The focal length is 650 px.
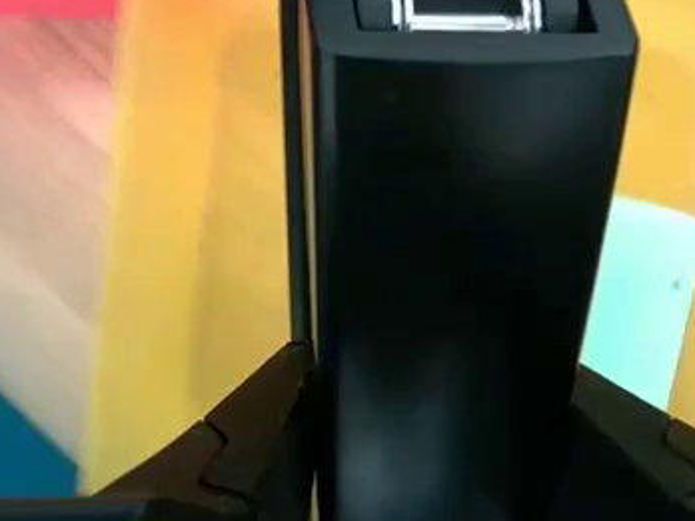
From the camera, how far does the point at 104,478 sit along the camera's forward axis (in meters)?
0.22

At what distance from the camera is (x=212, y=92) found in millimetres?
224

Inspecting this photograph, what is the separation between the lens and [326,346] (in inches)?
3.07

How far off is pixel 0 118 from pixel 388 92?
0.711 feet

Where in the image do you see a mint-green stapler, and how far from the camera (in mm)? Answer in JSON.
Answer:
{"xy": [648, 290], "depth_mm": 167}

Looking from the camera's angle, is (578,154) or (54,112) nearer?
(578,154)

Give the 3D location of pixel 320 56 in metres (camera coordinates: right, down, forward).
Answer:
(-0.003, -0.019, 0.061)

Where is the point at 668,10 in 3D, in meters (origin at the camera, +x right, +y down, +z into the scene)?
(0.107, -0.083, 0.213)

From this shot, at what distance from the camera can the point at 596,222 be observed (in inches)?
2.79

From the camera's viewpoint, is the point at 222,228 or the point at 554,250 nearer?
the point at 554,250

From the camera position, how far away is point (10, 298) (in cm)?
22.9

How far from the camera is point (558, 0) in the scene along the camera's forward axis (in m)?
0.07

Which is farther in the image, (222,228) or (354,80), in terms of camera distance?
(222,228)

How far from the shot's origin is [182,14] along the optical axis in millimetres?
188

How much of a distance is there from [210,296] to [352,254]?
0.16 metres

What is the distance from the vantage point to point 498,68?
0.06 metres

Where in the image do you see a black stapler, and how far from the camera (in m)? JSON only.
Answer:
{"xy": [456, 190], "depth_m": 0.068}

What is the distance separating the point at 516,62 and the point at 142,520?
1.98 inches
